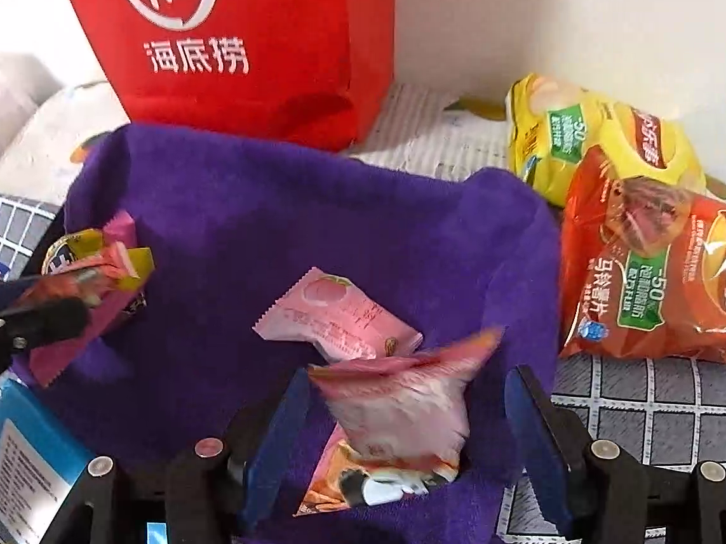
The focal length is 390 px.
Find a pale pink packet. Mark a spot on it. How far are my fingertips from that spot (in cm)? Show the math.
Where the fingertips would meet: at (410, 379), depth ~ 12.9 cm
Pale pink packet: at (323, 310), depth ~ 18.8 cm
Forward = object depth - fingertip depth = 18.8 - 12.9 = 5.9 cm
Right of the fingertips ~ -4.2 cm
Down from the fingertips ~ -1.8 cm
Distance = sqrt(forward**2 + right**2 + down**2) = sqrt(5.9**2 + (-4.2)**2 + (-1.8)**2) = 7.5 cm
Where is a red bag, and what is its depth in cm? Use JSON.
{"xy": [242, 13], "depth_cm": 17.0}
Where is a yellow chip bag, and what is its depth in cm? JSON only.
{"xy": [556, 119], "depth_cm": 23.2}
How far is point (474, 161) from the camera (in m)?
0.285
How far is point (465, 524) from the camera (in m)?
0.139
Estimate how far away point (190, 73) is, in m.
0.216
